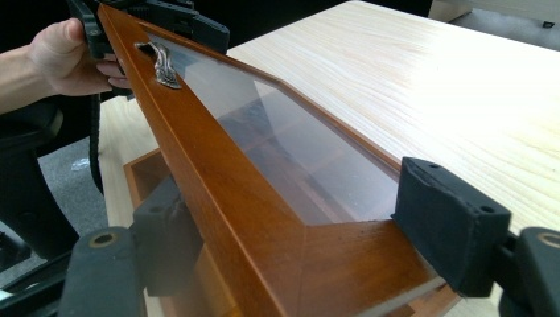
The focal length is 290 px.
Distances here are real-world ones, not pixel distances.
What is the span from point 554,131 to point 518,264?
336 millimetres

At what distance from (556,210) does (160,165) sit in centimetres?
36.7

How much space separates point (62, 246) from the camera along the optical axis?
19.48 inches

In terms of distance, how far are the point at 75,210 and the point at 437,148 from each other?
1516mm

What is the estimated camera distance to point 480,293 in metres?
0.072

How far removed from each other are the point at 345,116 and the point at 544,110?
21.8cm

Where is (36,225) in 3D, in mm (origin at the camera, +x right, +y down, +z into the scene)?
(-384, 106, 450)

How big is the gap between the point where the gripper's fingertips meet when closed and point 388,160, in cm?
16.6

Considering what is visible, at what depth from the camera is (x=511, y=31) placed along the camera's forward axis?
1.830m

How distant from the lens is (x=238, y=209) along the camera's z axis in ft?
0.208

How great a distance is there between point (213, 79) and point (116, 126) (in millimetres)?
317

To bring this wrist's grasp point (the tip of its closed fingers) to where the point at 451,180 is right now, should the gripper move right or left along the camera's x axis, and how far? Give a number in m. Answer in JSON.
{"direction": "right", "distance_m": 0.041}

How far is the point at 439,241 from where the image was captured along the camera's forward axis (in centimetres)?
7.9

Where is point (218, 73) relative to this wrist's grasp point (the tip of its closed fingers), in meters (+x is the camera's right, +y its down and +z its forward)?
(-0.059, -0.076, 0.123)

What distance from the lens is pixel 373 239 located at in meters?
0.082

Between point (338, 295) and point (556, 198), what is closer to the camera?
point (338, 295)

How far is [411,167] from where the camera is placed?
0.304ft

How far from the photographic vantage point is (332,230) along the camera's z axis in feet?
0.245

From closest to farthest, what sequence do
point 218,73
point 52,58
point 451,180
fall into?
point 451,180 → point 218,73 → point 52,58

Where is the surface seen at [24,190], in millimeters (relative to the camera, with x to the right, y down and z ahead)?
(-368, 47, 411)

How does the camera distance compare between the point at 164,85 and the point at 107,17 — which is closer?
the point at 164,85

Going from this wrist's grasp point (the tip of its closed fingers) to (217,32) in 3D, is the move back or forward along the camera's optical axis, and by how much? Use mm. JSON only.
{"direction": "forward", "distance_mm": 162}

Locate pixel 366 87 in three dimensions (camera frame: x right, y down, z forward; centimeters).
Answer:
(12.4, -10.0, 40.9)

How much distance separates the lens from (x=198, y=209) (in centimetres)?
6.7

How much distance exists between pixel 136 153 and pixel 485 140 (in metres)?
0.425

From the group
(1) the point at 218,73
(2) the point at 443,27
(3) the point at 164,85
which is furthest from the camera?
(2) the point at 443,27

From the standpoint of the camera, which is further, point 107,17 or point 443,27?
point 443,27
